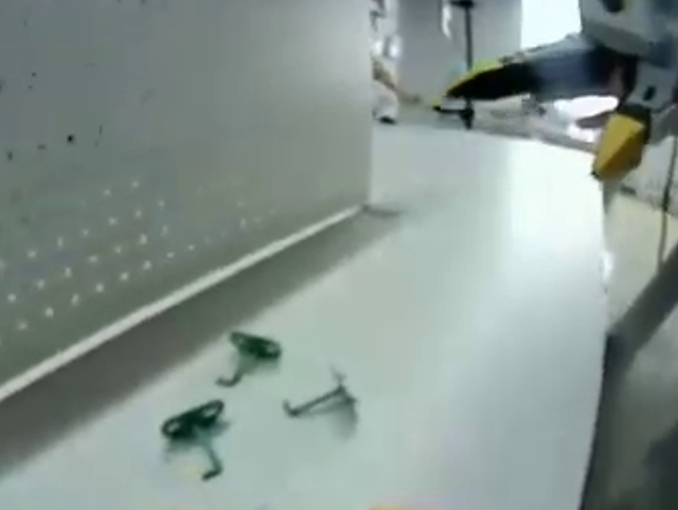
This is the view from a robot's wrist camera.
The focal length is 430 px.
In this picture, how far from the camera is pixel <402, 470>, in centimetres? 22.7 centimetres
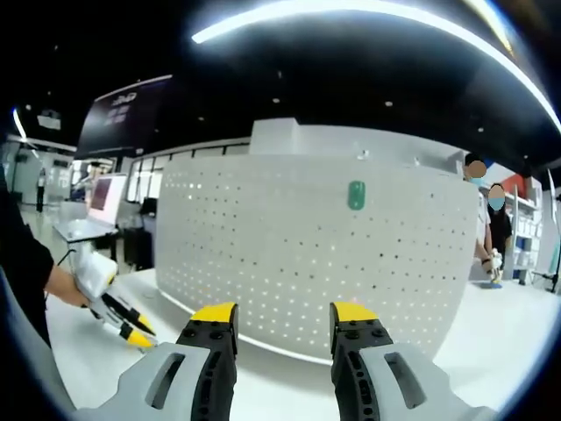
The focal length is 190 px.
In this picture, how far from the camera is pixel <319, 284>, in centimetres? 27.9 centimetres
